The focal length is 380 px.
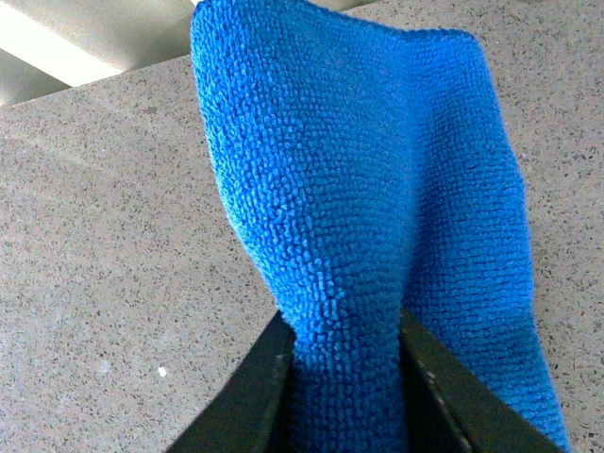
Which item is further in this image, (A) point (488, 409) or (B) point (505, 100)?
(B) point (505, 100)

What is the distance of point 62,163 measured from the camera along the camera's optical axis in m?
0.323

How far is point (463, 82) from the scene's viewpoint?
137mm

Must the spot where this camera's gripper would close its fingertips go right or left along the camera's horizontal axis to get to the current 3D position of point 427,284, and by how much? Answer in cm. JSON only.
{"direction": "right", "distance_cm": 3.0}

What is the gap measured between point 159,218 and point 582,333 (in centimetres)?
28.1

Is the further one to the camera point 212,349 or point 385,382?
point 212,349

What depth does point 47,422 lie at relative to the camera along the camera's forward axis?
0.942ft

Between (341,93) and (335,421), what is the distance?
0.252 feet

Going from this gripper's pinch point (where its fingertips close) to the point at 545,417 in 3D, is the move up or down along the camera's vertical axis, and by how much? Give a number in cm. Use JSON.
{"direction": "down", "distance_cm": 2.8}

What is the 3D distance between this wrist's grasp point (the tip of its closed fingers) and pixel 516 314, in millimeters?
56

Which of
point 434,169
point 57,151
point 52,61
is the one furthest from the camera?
point 57,151

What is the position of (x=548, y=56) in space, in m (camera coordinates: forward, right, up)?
(0.228, 0.151, 0.107)

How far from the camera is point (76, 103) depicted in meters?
0.328

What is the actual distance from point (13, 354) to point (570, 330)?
0.399m

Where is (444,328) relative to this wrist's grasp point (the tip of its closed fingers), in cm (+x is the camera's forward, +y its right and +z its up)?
(0.9, 3.3, -0.7)

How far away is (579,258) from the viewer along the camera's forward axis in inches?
8.12

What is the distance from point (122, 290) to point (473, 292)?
0.844 ft

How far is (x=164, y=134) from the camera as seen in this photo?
29.7cm

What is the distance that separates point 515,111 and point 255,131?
20.8 centimetres

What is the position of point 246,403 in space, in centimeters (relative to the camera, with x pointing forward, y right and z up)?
(6.2, -0.9, -2.8)

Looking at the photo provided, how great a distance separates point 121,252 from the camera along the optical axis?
29.1cm

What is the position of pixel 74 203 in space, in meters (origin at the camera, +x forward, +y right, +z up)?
(0.312, -0.190, 0.024)

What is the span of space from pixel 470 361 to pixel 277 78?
9.2 cm

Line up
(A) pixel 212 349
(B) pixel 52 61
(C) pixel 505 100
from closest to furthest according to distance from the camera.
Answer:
(C) pixel 505 100 < (A) pixel 212 349 < (B) pixel 52 61

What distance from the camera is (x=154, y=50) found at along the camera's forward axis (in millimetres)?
322

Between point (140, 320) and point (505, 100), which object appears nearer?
point (505, 100)

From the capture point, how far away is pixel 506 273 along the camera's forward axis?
0.375ft
